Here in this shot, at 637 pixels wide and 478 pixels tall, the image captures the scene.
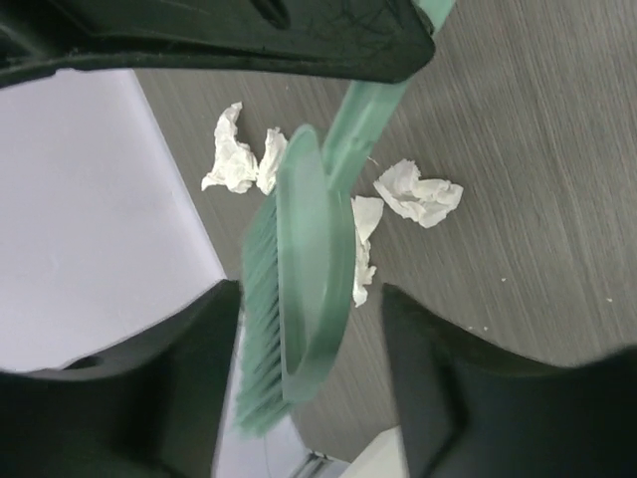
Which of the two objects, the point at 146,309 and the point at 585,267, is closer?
the point at 585,267

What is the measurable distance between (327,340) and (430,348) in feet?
0.118

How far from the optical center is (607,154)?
0.248 meters

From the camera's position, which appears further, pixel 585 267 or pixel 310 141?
pixel 585 267

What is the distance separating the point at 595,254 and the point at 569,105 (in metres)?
0.106

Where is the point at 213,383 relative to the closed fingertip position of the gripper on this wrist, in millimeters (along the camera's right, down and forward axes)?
(-27, 22, -39)

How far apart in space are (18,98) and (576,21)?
59.2 centimetres

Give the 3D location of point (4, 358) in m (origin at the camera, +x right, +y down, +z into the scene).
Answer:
(-0.362, 0.134, 0.444)

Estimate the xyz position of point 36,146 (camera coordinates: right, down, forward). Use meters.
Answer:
(-0.360, -0.120, 0.491)

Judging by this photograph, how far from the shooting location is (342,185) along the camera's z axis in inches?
5.02

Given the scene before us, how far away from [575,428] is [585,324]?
31.0 centimetres

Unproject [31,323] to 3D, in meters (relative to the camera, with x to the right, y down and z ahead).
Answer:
(-0.347, 0.099, 0.465)

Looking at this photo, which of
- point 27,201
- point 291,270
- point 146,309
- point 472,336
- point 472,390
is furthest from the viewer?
point 146,309

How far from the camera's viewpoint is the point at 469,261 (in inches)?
13.34

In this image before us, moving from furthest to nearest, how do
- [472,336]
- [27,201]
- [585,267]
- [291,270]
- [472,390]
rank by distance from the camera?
[27,201] → [585,267] → [291,270] → [472,336] → [472,390]

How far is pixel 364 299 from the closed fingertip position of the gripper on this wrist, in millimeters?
260

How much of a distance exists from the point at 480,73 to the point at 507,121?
40 mm

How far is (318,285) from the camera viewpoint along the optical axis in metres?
0.121

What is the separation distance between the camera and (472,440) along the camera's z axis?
0.066 m

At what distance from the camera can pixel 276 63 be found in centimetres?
9.0

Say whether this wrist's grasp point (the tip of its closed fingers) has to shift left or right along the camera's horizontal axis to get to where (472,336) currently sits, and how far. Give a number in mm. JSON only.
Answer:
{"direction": "right", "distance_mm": 39}

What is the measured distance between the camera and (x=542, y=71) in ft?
0.827

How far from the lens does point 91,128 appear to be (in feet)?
1.764

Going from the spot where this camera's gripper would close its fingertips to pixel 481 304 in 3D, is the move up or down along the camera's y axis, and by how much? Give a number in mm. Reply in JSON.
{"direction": "down", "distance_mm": 38}

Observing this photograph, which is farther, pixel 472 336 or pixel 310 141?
pixel 310 141

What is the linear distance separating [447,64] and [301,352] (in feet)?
0.835

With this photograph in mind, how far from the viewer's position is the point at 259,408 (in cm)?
16.1
